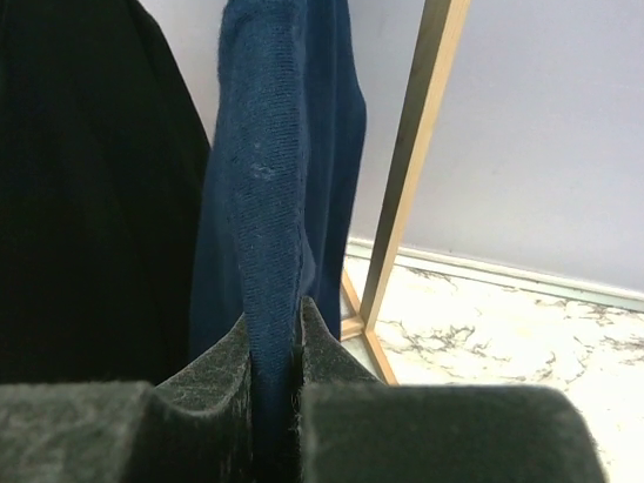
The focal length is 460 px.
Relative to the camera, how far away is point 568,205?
0.566 meters

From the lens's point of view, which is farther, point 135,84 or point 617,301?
point 617,301

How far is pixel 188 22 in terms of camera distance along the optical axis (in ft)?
1.596

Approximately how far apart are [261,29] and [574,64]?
43.3 cm

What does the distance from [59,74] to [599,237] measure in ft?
2.016

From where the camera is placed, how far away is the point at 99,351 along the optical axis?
0.358m

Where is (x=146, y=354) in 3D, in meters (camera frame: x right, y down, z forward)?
(-0.161, 0.103, 0.416)

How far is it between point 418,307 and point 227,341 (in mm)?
560

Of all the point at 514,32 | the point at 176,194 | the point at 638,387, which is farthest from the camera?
the point at 638,387

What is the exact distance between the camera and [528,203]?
578 millimetres

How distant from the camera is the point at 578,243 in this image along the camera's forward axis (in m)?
0.614

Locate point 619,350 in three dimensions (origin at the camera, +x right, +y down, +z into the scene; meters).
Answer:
(0.385, 0.141, 0.607)

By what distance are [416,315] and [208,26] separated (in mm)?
435

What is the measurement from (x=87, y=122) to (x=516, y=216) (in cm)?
51.0

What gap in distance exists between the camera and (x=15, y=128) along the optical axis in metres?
0.237

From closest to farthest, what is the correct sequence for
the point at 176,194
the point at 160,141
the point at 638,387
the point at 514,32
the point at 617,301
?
the point at 160,141, the point at 176,194, the point at 514,32, the point at 638,387, the point at 617,301

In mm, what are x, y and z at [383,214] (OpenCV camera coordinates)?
(54, -24, 412)

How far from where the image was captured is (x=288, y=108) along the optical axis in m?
0.091

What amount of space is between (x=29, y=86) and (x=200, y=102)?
342 millimetres

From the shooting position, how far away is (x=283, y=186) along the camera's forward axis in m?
0.091

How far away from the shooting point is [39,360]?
11.90 inches

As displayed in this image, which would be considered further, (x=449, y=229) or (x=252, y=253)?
(x=449, y=229)
